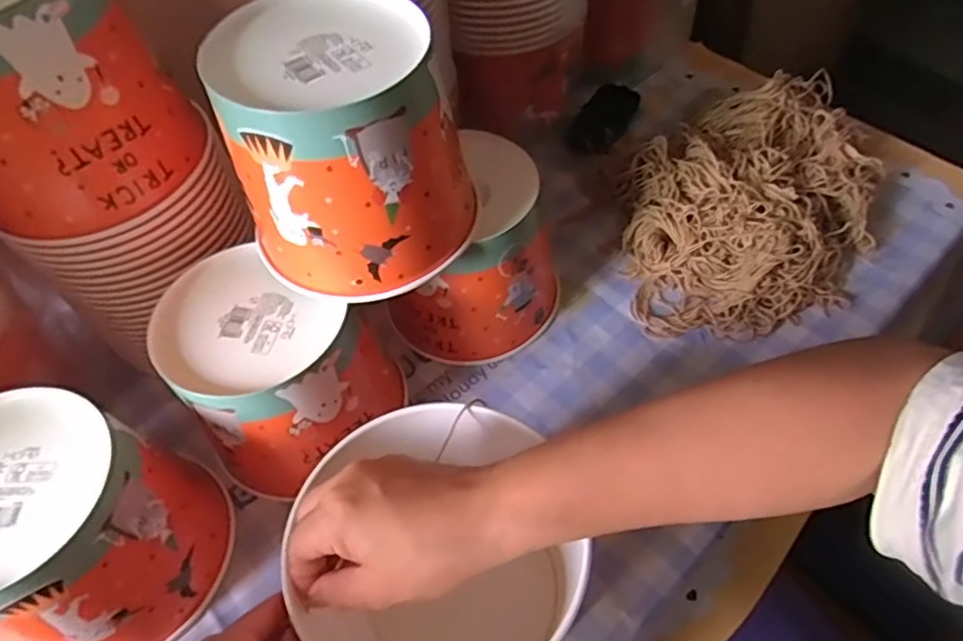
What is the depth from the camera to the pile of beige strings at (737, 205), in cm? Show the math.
Opposite edges: (768, 78), (768, 333)
True size across the view ≈ 24.6 cm
Size in the image = 333 - 78 = 255 px
Focal length ≈ 630 px
Depth = focal length * true size / size in the image = 630 * 24.6 / 255 = 60.8 cm
